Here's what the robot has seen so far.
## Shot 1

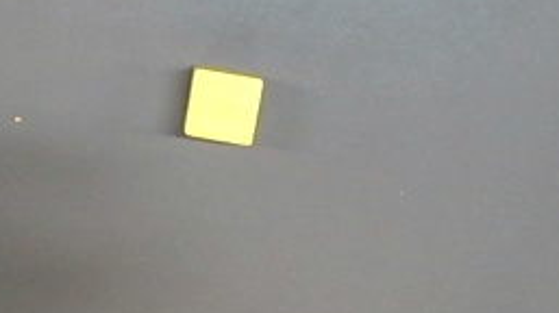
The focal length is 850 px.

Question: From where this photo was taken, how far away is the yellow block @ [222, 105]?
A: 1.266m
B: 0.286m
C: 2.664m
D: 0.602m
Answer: D

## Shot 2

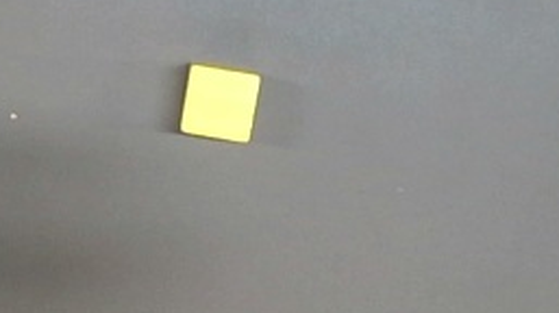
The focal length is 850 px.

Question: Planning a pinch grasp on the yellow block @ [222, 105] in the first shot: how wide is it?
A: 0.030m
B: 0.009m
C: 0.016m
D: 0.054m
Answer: D

